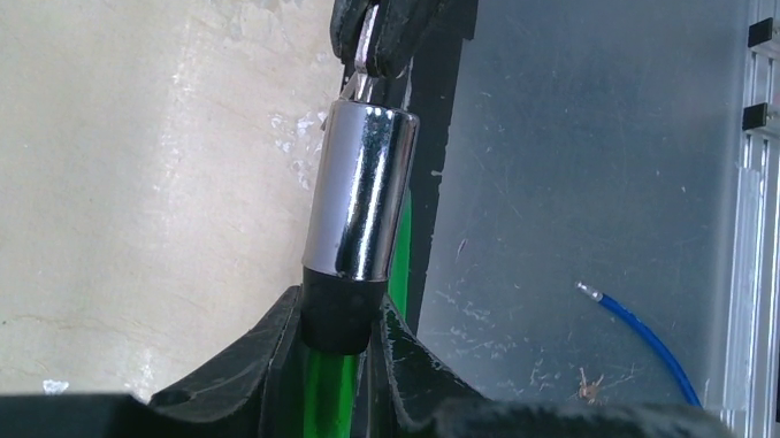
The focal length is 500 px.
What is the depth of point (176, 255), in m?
0.411
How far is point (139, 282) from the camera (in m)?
0.401
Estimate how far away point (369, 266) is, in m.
0.112
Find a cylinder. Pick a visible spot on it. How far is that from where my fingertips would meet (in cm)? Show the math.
Where the fingertips would meet: at (339, 298), depth: about 14.8 cm
Cylinder: at (371, 131), depth: about 10.7 cm
Forward = object depth - fingertip depth = 10.7 - 14.8 = -4.1 cm
Right of the fingertips: about 0.9 cm
Down from the fingertips: about -4.3 cm
Distance = sqrt(forward^2 + right^2 + down^2) = sqrt((-4.1)^2 + 0.9^2 + (-4.3)^2) = 6.0 cm
